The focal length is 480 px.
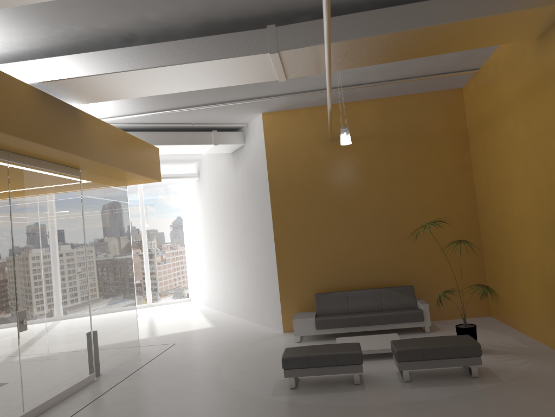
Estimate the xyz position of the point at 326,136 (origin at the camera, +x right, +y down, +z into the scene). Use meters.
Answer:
(0.99, -1.47, 9.79)

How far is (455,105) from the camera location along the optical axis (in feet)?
31.2

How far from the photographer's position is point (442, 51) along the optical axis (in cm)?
618

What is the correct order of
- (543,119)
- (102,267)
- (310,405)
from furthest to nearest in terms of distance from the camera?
(102,267), (543,119), (310,405)

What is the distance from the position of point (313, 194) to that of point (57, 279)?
5.03 m

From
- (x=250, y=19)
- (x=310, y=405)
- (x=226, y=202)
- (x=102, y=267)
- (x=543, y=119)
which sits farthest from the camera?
(x=226, y=202)

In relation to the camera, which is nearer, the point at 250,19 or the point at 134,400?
the point at 250,19

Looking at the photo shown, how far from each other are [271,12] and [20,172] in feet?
12.3

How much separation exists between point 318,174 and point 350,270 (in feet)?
6.70

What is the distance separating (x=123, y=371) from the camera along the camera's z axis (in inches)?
308

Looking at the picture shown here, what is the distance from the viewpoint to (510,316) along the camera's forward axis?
820cm

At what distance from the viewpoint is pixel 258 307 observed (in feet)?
35.7

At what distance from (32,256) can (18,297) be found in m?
0.59

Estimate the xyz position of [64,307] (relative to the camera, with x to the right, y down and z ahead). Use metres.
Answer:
(-3.02, 1.39, 6.81)

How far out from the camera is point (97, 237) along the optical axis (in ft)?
26.1

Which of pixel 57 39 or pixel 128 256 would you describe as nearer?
pixel 57 39

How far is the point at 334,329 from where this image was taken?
28.0 ft

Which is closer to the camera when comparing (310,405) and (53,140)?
(310,405)

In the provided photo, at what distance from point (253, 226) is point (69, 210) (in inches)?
176

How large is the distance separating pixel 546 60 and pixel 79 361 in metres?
7.53

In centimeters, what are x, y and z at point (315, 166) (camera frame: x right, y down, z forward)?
(77, -85, 978)

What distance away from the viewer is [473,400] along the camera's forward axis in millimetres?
5052

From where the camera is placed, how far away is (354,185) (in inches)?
381
